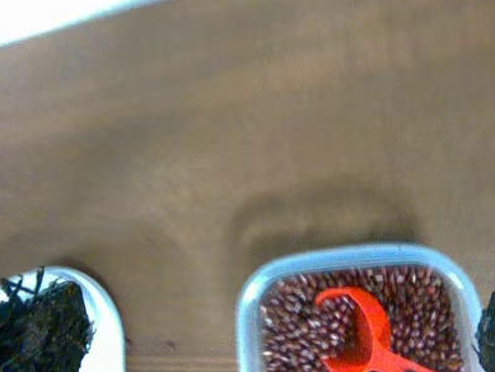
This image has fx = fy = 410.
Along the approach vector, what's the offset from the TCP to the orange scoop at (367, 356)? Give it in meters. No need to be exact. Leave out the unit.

0.12

